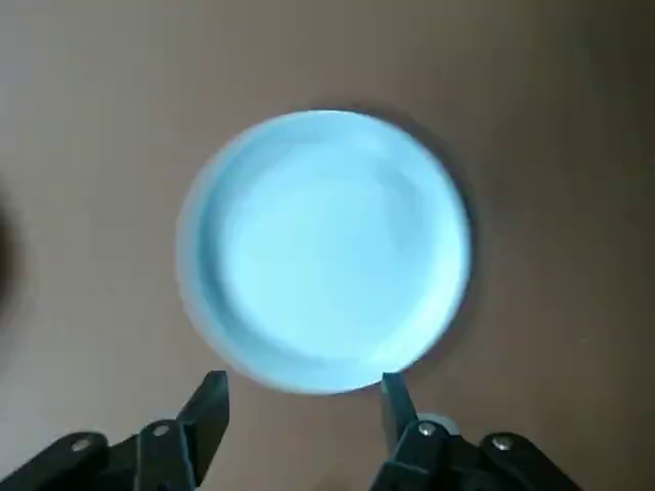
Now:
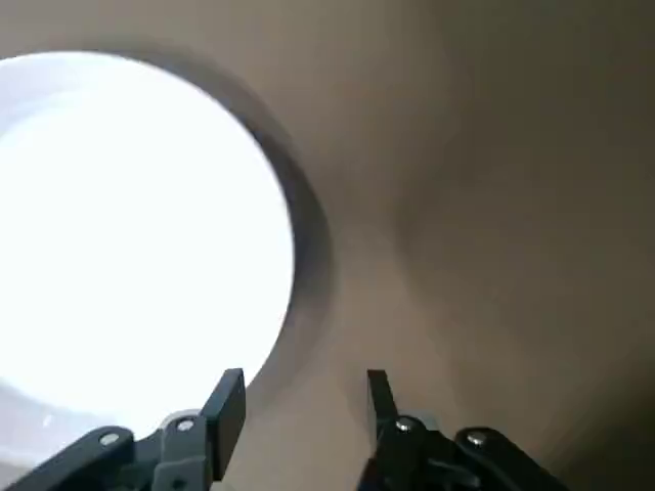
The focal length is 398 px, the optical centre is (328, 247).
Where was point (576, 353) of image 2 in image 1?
[255, 402]
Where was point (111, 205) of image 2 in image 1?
out of view
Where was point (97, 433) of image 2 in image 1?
on the gripper
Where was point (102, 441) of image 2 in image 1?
on the gripper
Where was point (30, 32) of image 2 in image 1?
out of view
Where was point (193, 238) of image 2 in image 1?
out of view
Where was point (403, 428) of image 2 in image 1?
on the gripper
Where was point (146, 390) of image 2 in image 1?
out of view
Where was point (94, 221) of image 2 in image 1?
out of view
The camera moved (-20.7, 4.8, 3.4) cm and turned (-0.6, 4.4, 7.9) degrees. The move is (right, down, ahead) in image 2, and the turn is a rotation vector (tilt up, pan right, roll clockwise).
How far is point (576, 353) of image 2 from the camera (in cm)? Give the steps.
In image 1: (255, 402)
Lens distortion: small
Corrected for the turn = (255, 402) rotated by (0.6, -4.4, -7.9) degrees = (246, 410)
Parallax in x = 246 - 576 = -330 px
Pixels from centre = 246 - 328 = -82 px
Depth = (focal length × move right - pixels from centre × move ahead) / parallax = (398 × (-20.7) - (-82) × 3.4) / (-330) = (-8238.6 - (-278.8)) / (-330) = -7959.8 / (-330) = 24.1 cm
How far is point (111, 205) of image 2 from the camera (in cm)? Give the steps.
In image 1: out of view, so can't triangulate
Depth ≈ 19.2 cm
